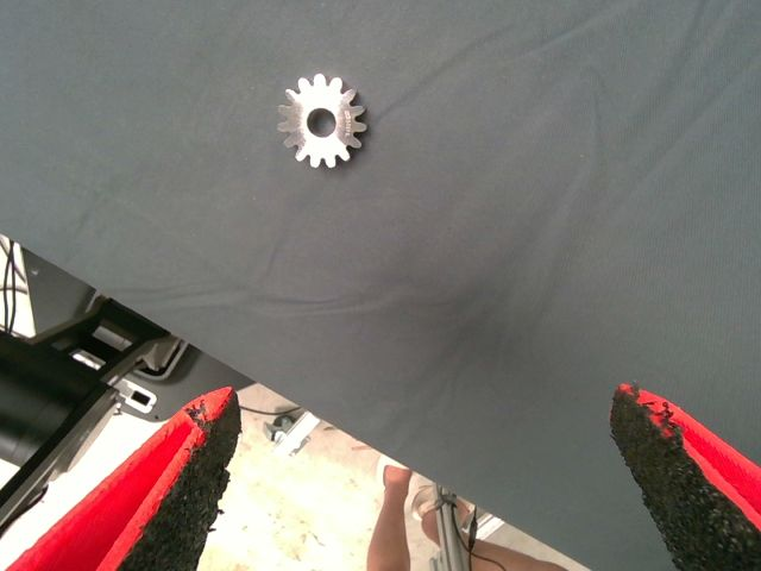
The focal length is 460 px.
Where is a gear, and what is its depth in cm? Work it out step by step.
Location: (321, 95)
Opposite edges: (322, 74), (322, 161)
Span in pixels = 161 - 74 = 87 px
Actual span ≈ 5.0 cm
Distance = focal length · actual span / span in pixels = 460 · 5.0 / 87 = 26.4 cm
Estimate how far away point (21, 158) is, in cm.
29.1
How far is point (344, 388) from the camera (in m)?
0.360
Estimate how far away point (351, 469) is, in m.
1.440
